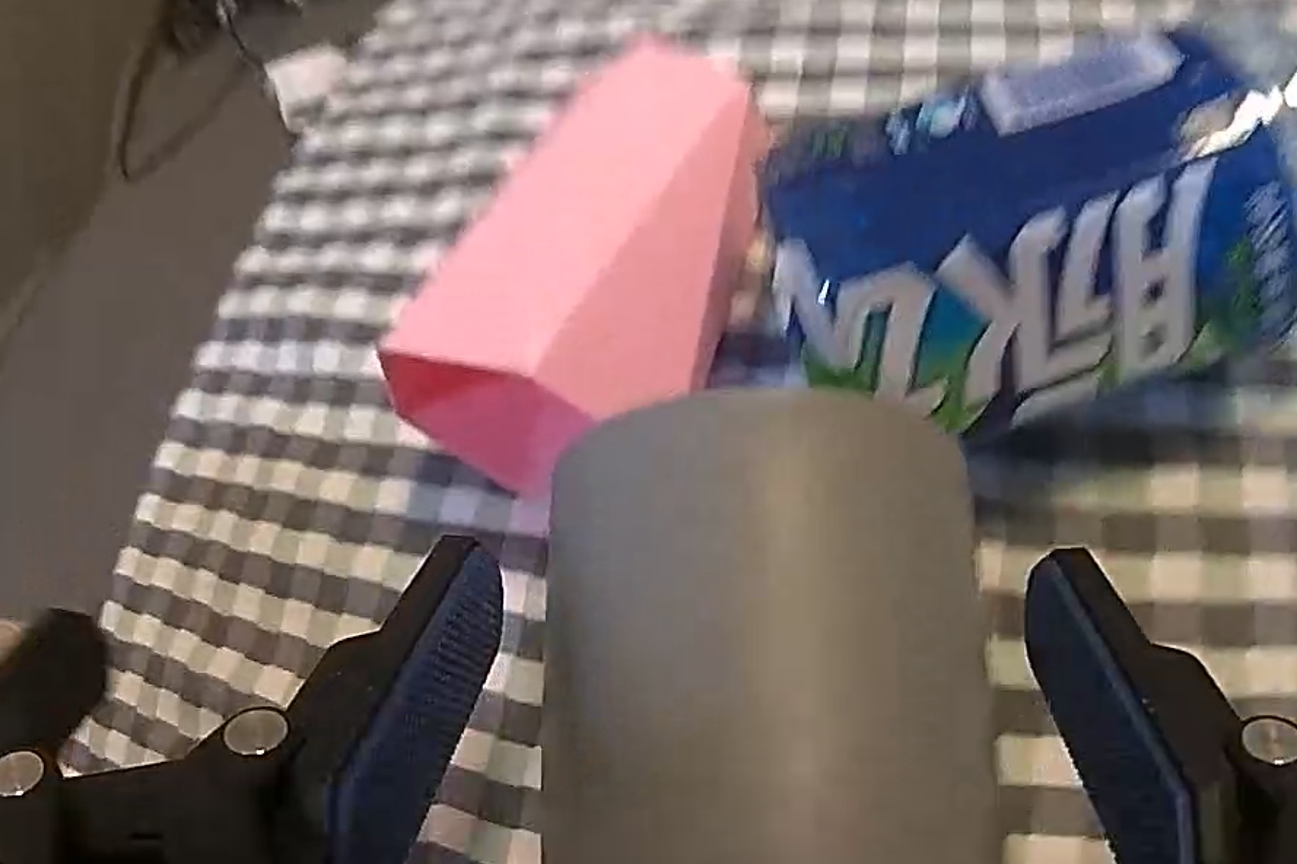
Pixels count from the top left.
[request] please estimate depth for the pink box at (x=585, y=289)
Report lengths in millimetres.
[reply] 159 millimetres
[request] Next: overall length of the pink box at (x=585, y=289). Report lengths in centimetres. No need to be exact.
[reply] 10 centimetres
